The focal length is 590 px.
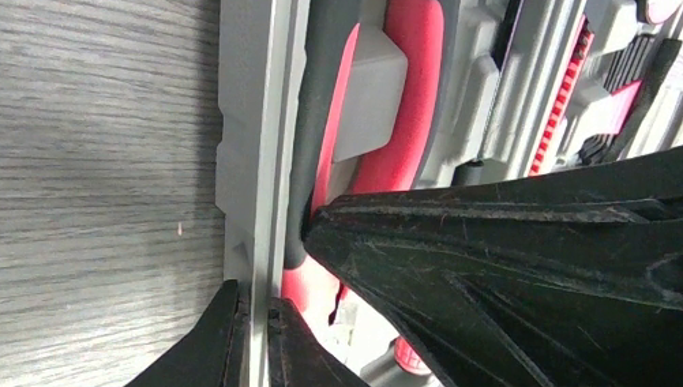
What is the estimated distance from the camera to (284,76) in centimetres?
11.9

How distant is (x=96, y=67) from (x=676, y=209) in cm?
11.0

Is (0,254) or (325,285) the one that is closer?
(0,254)

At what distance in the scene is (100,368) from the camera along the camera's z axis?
0.146 metres

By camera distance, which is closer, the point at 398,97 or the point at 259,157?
the point at 259,157

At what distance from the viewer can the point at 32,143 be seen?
11.0 centimetres

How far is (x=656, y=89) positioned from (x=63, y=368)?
0.951 ft

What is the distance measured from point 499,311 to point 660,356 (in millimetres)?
28

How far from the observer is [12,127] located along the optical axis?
0.347ft

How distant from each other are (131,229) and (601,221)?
3.92 inches

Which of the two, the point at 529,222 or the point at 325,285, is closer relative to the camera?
the point at 529,222

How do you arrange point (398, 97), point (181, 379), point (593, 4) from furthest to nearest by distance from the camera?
point (593, 4) > point (398, 97) > point (181, 379)

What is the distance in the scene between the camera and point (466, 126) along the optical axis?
0.199 meters

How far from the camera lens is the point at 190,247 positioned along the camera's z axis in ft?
0.503

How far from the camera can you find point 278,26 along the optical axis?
113mm

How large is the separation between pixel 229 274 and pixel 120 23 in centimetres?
6.7

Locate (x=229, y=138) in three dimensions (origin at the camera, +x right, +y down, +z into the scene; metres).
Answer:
(-0.025, -0.012, 0.132)

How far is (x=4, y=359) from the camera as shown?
0.406 ft

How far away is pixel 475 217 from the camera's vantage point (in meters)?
0.121

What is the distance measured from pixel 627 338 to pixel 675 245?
23mm

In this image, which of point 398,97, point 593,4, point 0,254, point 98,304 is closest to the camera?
point 0,254

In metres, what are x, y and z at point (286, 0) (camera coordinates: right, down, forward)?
(-0.011, -0.036, 0.112)

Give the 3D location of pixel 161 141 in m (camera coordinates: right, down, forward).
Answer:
(-0.042, -0.012, 0.133)
